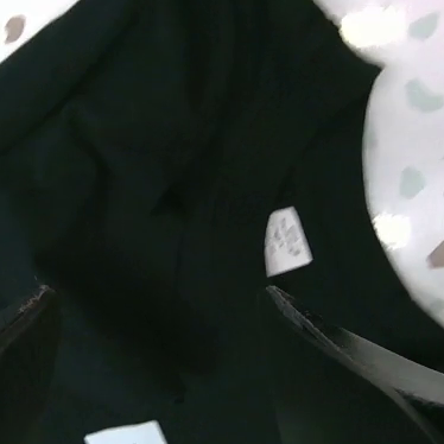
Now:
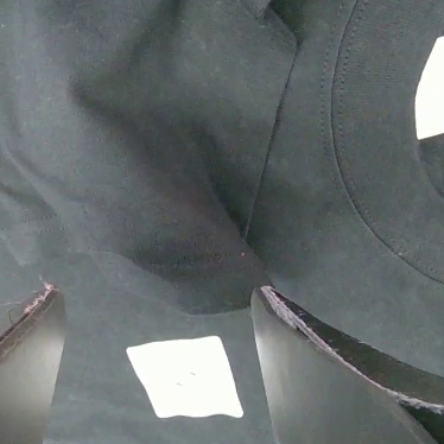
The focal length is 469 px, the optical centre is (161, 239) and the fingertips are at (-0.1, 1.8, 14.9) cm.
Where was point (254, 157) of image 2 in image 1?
[166, 289]
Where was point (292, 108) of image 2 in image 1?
[186, 257]
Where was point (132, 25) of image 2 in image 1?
[71, 210]
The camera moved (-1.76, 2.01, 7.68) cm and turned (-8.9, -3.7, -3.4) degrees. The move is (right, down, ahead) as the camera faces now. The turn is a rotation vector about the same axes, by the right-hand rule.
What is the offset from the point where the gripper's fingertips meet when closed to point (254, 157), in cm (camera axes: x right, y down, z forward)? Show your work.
In image 1: (166, 289)
Lens distortion: small
With the camera's turn undone = (166, 289) rotated by (8.9, 3.7, 3.4) degrees = (195, 217)
Disparity in y = 217 - 157 = 60 px
Pixels from centre = 217 - 239 = -22 px
Depth = (focal length * move down - pixels from centre * move ahead) / disparity = (469 * 2.01 - (-22) * 7.68) / 60 = (942.69 - (-168.96)) / 60 = 1111.65 / 60 = 18.5 cm
Right of the camera = (x - centre x) * depth / focal length = (254 - 161) * 18.5 / 469 = 3.7 cm
Down from the camera = (y - centre y) * depth / focal length = (157 - 239) * 18.5 / 469 = -3.2 cm
Offset = (right, down, depth) - fingertips = (3.7, -3.2, 18.5) - (-0.1, 1.8, 14.9) = (3.8, -5.0, 3.6) cm
Between the fingers? no
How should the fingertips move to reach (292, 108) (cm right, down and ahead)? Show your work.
In image 1: (186, 257)
Lens distortion: small
With the camera's turn undone = (186, 257) rotated by (8.9, 3.7, 3.4) degrees = (218, 186)
Disparity in y = 186 - 108 = 78 px
Pixels from centre = 186 - 239 = -53 px
Depth = (focal length * move down - pixels from centre * move ahead) / disparity = (469 * 2.01 - (-53) * 7.68) / 78 = (942.69 - (-407.04)) / 78 = 1349.73 / 78 = 17.3 cm
Right of the camera = (x - centre x) * depth / focal length = (292 - 161) * 17.3 / 469 = 4.8 cm
Down from the camera = (y - centre y) * depth / focal length = (108 - 239) * 17.3 / 469 = -4.8 cm
Offset = (right, down, depth) - fingertips = (4.8, -4.8, 17.3) - (-0.1, 1.8, 14.9) = (4.9, -6.6, 2.4) cm
Between the fingers? no
